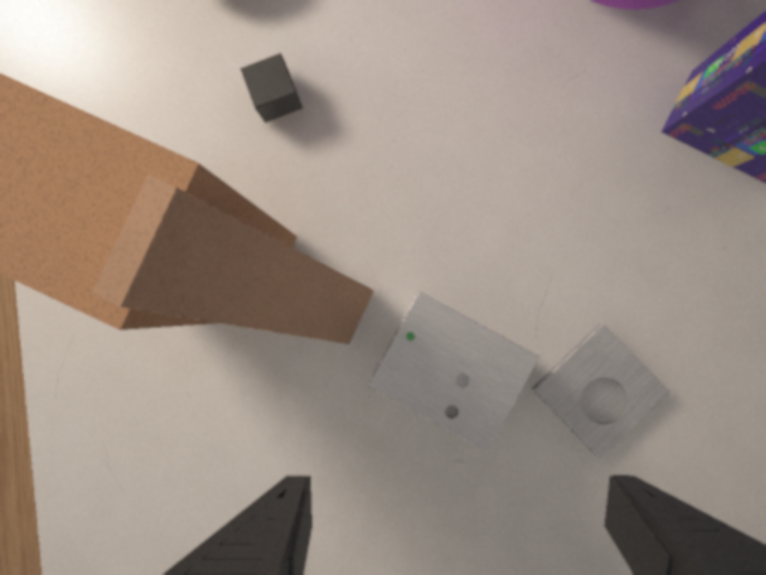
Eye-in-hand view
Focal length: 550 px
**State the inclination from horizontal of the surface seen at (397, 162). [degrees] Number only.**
0

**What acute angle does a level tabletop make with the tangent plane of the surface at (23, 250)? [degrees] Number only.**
0

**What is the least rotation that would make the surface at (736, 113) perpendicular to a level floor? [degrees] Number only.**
0

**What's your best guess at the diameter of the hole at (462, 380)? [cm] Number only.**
1

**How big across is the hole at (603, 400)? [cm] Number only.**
3

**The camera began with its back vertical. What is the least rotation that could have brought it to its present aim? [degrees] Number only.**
87

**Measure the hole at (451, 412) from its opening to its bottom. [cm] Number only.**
1

